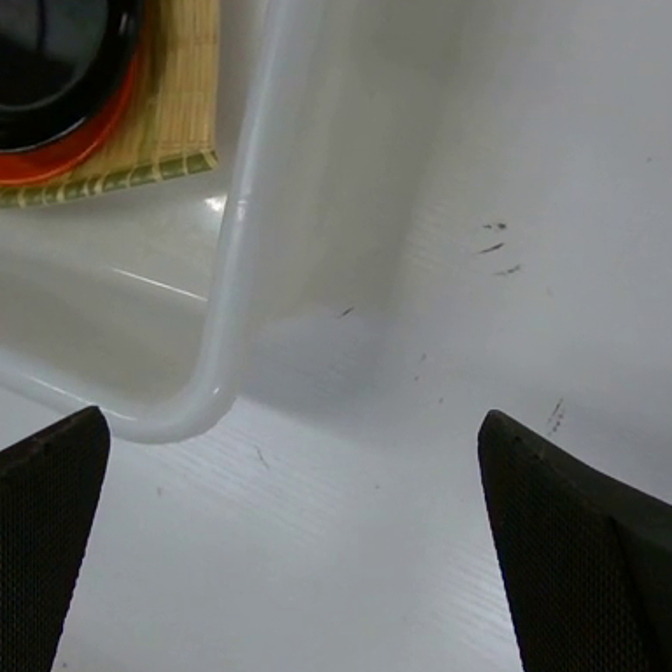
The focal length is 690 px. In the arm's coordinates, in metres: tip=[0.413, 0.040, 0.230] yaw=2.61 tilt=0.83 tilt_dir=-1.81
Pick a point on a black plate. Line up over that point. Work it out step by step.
Black plate: at (13, 48)
Spot straight below the gripper: (433, 340)
Gap right in the image ~ -0.222 m
Gap up in the image ~ 0.155 m
Image right, in the arm's axes = (cos(yaw), sin(yaw)) = (cos(2.61), sin(2.61)) = (-0.862, 0.507)
Image up, in the arm's axes = (-sin(yaw), cos(yaw)) = (-0.507, -0.862)
Move = gap right * image right + gap up * image up = -0.222 * (-0.862, 0.507) + 0.155 * (-0.507, -0.862) = (0.113, -0.246) m
Goal = tip + move = (0.413, 0.040) + (0.113, -0.246) = (0.526, -0.206) m
Distance to move = sqrt(0.113**2 + (-0.246)**2) = 0.271 m
Already lined up (within 0.02 m)? 0.271 >= 0.02, so no
